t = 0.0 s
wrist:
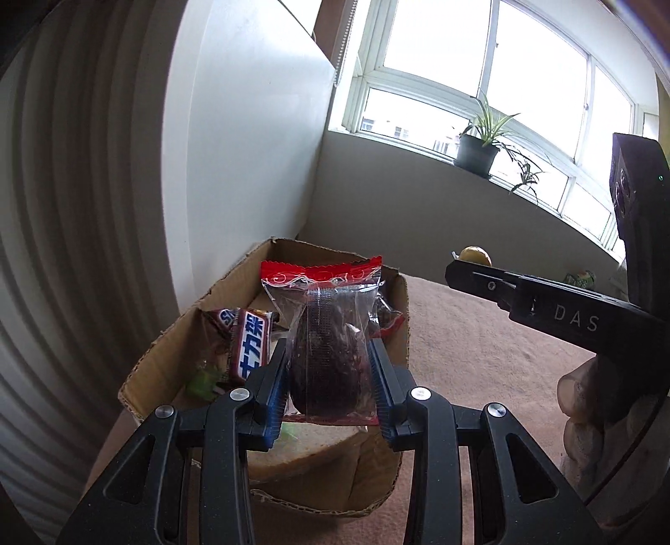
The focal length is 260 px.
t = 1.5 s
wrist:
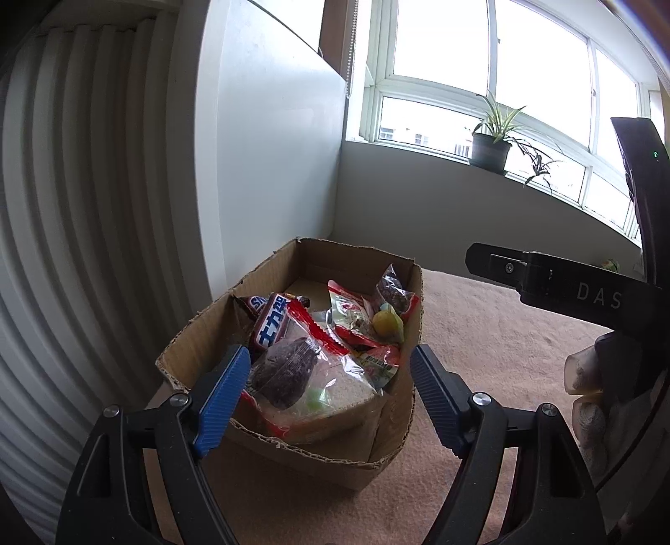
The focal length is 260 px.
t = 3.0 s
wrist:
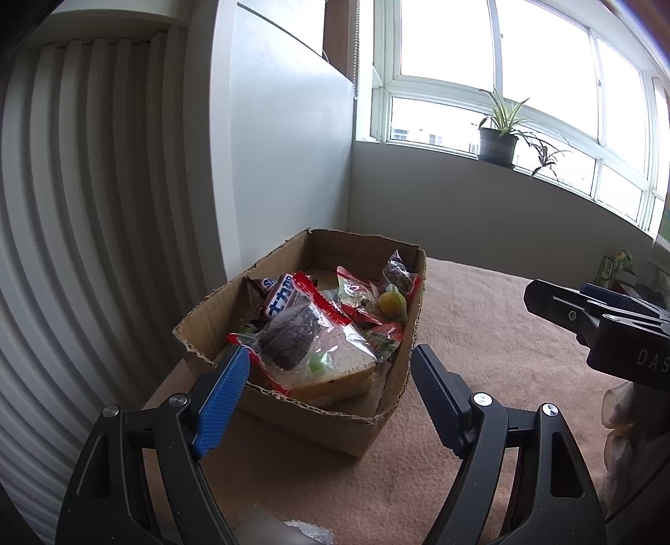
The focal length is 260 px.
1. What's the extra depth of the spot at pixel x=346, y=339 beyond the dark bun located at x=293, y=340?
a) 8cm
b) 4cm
b) 4cm
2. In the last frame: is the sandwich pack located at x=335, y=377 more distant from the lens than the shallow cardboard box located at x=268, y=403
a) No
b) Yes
b) Yes
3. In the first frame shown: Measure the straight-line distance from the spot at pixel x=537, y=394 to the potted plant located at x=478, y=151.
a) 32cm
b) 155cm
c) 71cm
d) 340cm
c) 71cm
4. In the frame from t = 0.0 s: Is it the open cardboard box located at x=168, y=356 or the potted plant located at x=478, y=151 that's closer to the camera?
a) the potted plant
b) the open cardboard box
b) the open cardboard box
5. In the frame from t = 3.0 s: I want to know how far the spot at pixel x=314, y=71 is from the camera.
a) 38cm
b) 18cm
a) 38cm
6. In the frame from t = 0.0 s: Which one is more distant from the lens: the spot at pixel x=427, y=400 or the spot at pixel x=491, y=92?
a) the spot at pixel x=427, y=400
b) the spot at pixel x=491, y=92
b) the spot at pixel x=491, y=92
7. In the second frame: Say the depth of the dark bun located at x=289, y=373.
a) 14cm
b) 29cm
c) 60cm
a) 14cm
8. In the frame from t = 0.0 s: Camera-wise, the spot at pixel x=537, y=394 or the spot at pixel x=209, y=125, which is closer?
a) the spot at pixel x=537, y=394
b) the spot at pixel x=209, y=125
b) the spot at pixel x=209, y=125
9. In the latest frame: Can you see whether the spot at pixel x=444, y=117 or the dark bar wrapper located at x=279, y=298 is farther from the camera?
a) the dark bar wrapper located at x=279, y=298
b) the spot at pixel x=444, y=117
b) the spot at pixel x=444, y=117
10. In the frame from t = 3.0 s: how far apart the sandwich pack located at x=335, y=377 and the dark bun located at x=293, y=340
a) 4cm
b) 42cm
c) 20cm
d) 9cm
a) 4cm
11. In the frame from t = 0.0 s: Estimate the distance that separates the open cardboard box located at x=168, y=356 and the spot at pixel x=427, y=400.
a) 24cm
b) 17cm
b) 17cm
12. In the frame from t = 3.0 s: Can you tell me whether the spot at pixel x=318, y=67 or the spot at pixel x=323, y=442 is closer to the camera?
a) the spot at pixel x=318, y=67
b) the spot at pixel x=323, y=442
b) the spot at pixel x=323, y=442
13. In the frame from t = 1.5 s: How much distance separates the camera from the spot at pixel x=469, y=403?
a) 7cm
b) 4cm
a) 7cm
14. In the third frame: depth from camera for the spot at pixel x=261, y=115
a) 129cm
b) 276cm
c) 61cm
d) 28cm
d) 28cm
